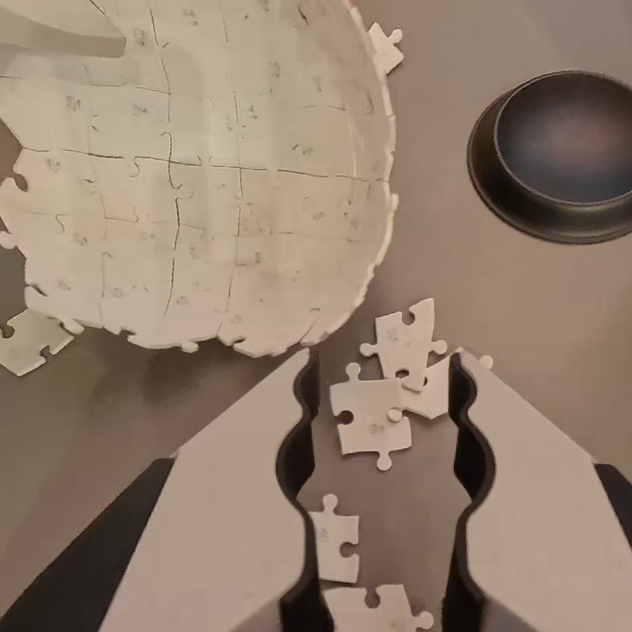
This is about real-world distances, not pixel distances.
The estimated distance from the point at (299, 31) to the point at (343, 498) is 15.3 cm.
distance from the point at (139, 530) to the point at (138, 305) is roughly 12.7 cm
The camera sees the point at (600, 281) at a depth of 20.8 cm.
